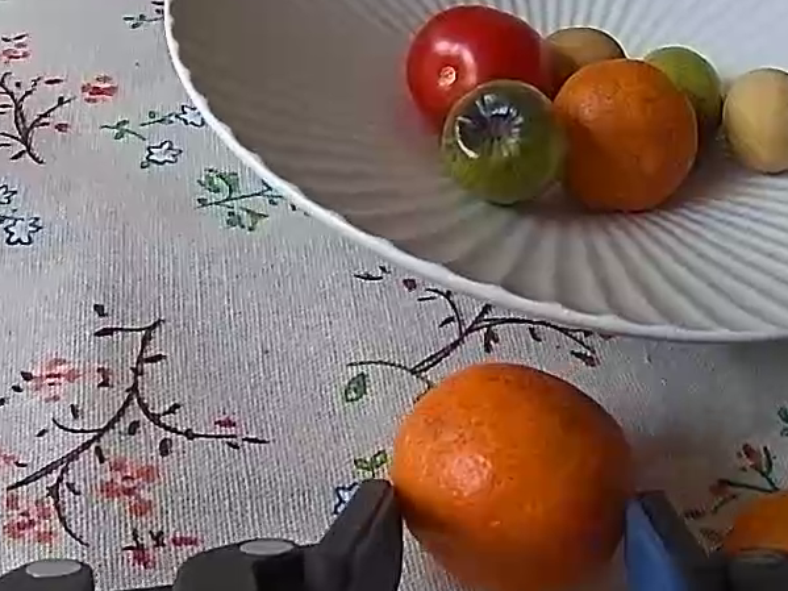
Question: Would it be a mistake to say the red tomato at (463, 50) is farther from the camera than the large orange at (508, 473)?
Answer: no

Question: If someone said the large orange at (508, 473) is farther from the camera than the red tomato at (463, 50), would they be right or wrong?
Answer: wrong

